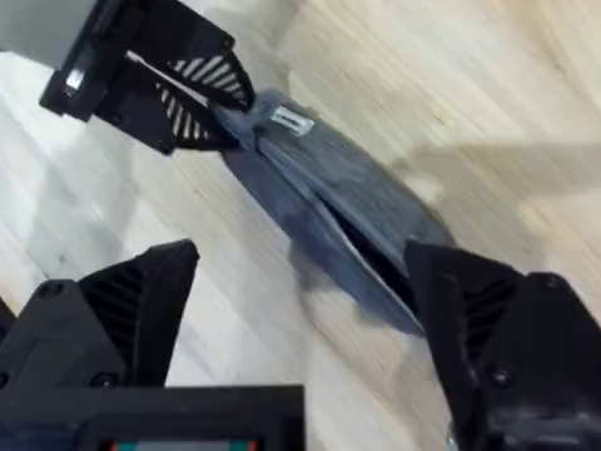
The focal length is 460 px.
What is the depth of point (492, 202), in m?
0.350
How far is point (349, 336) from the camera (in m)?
0.388
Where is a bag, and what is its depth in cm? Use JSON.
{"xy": [328, 199], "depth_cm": 29.5}
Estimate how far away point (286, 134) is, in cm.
32.5
